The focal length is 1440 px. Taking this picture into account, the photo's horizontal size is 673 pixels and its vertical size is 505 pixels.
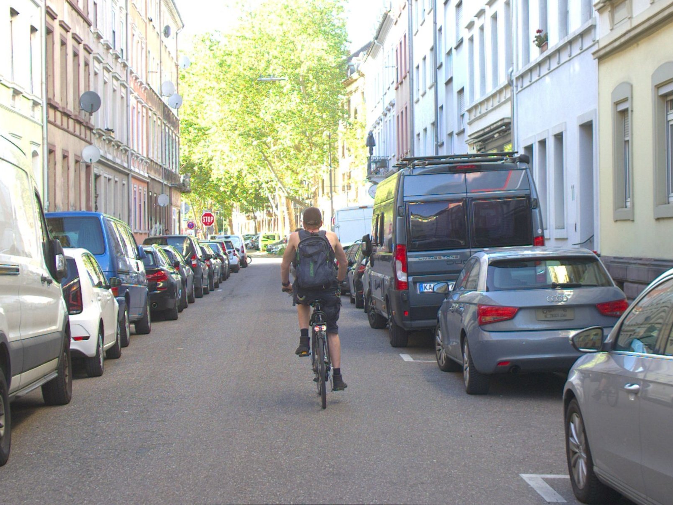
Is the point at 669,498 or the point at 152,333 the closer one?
the point at 669,498

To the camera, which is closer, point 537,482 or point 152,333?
point 537,482

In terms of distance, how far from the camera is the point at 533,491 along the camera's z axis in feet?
29.0

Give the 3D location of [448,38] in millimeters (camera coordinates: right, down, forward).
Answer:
(3916, -7421, 50368)

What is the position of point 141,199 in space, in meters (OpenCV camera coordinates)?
(-8.07, -2.18, 59.43)

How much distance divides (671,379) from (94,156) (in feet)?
133

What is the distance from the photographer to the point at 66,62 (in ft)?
133

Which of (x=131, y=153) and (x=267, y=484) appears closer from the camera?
(x=267, y=484)

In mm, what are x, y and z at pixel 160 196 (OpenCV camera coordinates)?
(-8338, -2616, 68243)

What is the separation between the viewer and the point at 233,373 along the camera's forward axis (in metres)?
16.0

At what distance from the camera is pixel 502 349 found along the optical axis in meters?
13.7

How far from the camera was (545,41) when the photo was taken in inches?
1242

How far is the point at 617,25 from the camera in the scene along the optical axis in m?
24.7

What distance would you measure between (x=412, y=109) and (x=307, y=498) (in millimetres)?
59498

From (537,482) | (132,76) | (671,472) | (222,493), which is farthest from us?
(132,76)

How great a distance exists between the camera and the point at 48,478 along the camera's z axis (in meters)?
9.36

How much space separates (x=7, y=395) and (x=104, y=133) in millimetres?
38862

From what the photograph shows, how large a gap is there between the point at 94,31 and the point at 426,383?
3303 cm

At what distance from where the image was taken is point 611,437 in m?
7.36

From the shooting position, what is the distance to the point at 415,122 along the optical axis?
215 feet

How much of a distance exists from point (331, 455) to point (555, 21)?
22.0 m

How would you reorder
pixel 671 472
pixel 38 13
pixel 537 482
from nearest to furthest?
pixel 671 472, pixel 537 482, pixel 38 13

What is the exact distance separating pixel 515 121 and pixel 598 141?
7.51 metres
